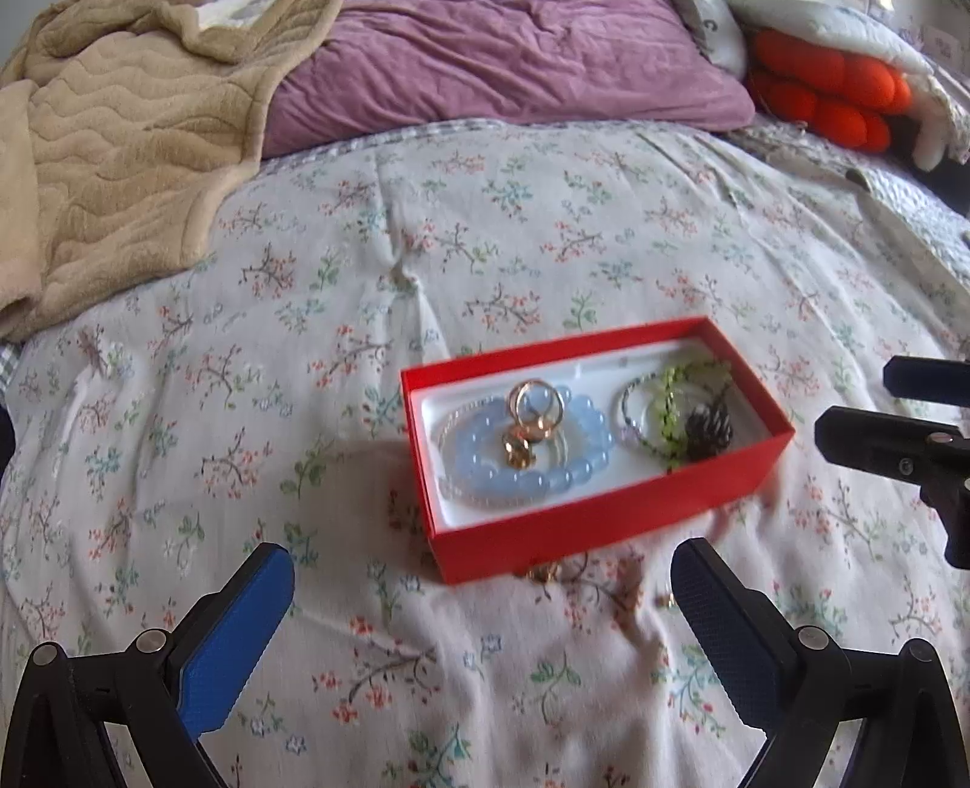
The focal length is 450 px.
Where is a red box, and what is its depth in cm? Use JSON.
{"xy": [516, 540], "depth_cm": 17.7}
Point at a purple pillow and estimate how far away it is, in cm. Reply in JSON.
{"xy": [395, 64], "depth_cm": 47.6}
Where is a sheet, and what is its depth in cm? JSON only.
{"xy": [220, 408], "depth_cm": 27.0}
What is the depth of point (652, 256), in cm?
34.9
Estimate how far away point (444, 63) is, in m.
0.490
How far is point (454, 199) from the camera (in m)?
0.373
